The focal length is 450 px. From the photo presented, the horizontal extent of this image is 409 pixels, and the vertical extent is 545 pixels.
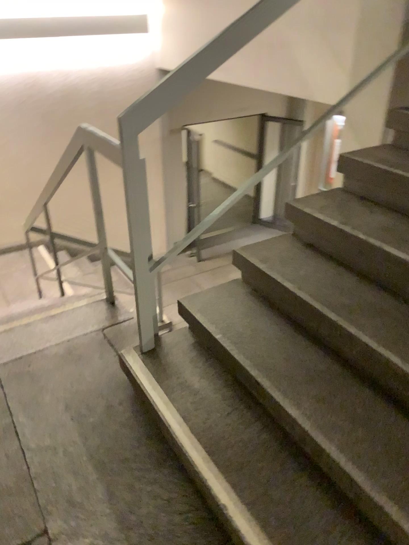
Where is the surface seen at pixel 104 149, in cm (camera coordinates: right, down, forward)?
(-39, -46, 174)

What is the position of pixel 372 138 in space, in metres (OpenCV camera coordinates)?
(1.22, -0.93, 3.24)

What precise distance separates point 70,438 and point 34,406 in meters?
0.25

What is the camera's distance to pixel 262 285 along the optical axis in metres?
1.88

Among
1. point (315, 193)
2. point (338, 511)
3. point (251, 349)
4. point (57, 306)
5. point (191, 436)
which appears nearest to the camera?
point (338, 511)

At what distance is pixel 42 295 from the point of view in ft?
9.89

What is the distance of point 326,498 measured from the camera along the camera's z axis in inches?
51.1

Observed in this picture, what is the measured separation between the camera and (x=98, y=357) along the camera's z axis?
2.07m

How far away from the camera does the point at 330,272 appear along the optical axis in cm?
178

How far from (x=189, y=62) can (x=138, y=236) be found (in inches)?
25.2

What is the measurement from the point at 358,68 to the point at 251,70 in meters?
1.45

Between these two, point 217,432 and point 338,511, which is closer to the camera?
point 338,511

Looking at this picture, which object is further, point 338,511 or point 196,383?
point 196,383

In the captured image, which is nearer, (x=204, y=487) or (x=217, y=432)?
(x=204, y=487)

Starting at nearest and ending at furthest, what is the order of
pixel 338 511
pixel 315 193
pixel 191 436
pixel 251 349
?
1. pixel 338 511
2. pixel 191 436
3. pixel 251 349
4. pixel 315 193

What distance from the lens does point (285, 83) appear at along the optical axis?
4.16 metres

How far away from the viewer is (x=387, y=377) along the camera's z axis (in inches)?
53.8

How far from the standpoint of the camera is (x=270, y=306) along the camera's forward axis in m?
1.85

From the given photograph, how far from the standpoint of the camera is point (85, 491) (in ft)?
4.89

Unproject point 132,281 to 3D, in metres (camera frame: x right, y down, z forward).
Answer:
(-0.29, 0.06, 1.81)

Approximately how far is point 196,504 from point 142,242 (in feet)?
3.04

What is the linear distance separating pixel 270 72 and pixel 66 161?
9.21 ft

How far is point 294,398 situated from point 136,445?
63 cm
